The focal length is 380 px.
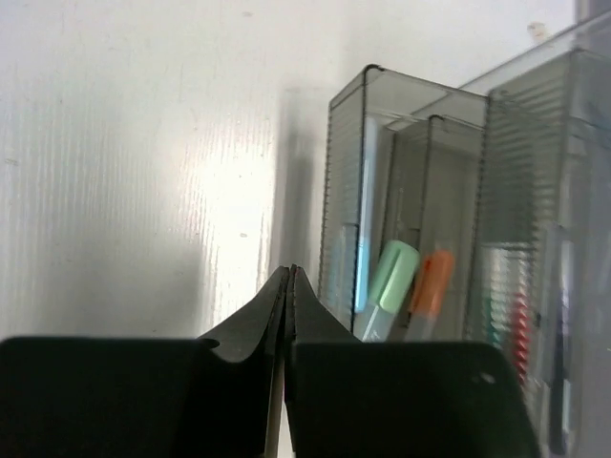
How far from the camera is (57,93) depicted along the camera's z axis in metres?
0.240

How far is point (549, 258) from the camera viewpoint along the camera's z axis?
185mm

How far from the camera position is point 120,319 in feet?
0.823

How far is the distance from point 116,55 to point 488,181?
9.94 inches

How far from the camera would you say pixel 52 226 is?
238 millimetres

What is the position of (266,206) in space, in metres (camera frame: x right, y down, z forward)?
(-0.030, -0.021, 0.285)

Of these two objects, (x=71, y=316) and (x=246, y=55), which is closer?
(x=71, y=316)

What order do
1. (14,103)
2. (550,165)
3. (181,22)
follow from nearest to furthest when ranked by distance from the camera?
(550,165) → (14,103) → (181,22)

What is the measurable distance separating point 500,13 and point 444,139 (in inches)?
7.55

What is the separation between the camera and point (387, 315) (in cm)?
23.4

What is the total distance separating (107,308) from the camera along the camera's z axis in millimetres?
248

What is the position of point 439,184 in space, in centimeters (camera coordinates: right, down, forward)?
(10.1, -3.8, 28.3)

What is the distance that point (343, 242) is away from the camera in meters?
0.211

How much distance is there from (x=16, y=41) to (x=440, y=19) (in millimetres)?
331

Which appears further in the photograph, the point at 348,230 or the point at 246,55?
the point at 246,55

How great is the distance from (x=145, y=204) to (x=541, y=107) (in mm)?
243

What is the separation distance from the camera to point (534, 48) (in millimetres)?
372

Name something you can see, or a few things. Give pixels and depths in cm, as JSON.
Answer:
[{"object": "mint-green marker", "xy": [393, 277], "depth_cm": 23.4}, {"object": "orange marker", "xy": [431, 283], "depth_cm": 24.0}]
